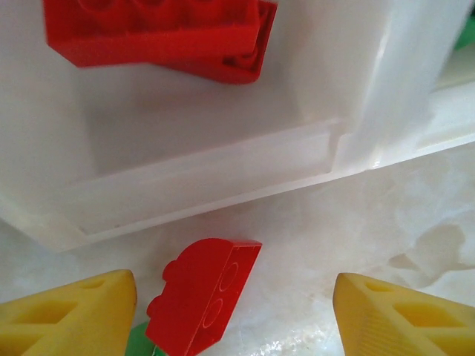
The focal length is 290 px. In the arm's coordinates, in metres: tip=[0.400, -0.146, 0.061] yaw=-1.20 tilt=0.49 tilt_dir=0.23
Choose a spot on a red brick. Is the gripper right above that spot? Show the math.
Red brick: pixel (204, 293)
Where the gripper would land: (230, 270)
Gap right in the image: about -0.011 m
Gap up in the image: about -0.006 m
Image right, in the arm's axes = (cos(yaw), sin(yaw)) = (cos(-1.20), sin(-1.20)) = (0.362, -0.932)
Image up, in the arm's axes = (-sin(yaw), cos(yaw)) = (0.932, 0.362)
Move = gap right * image right + gap up * image up = -0.011 * (0.362, -0.932) + (-0.006) * (0.932, 0.362) = (-0.010, 0.008) m
Target = tip + move = (0.400, -0.146) + (-0.010, 0.008) = (0.390, -0.138) m
Distance to move = sqrt((-0.010)^2 + 0.008^2) = 0.013 m
Lined up (within 0.02 m)? 0.013 < 0.02, so yes
